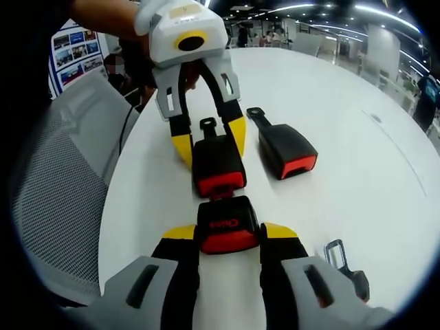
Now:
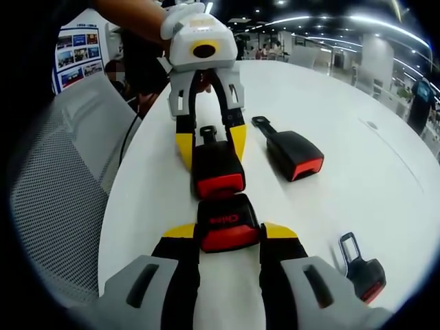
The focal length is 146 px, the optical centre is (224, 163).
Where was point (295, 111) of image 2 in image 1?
[294, 101]
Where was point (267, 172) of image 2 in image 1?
[258, 168]
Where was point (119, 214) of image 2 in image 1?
[117, 210]
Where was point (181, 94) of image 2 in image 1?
[169, 92]
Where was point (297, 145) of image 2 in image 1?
[289, 141]
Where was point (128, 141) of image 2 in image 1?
[125, 136]
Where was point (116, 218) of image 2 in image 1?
[114, 213]
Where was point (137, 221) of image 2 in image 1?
[132, 216]
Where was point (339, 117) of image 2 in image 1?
[340, 108]
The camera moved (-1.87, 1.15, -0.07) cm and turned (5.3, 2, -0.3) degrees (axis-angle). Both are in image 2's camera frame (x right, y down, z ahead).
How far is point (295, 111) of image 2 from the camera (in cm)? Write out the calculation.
Same point in image 1: (294, 101)
Lens distortion: too large to triangulate
Depth by eye ≈ 30.1 cm
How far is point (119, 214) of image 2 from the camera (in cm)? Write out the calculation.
Same point in image 1: (117, 210)
Lens distortion: too large to triangulate
Depth by eye ≈ 14.1 cm
